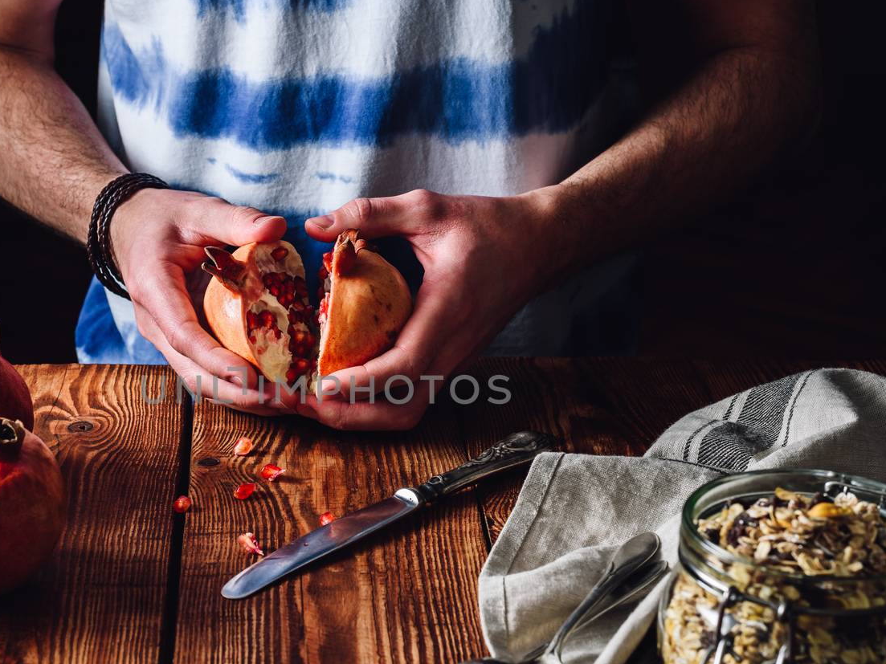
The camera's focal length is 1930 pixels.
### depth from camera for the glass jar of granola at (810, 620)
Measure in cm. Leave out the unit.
75.0

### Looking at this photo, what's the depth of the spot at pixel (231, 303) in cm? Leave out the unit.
104.7

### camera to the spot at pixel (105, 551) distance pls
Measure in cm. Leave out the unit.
92.2

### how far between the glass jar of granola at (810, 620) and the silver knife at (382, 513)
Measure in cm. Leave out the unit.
25.6

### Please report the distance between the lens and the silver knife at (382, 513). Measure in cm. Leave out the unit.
94.7

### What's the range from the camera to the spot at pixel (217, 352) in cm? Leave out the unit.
104.6

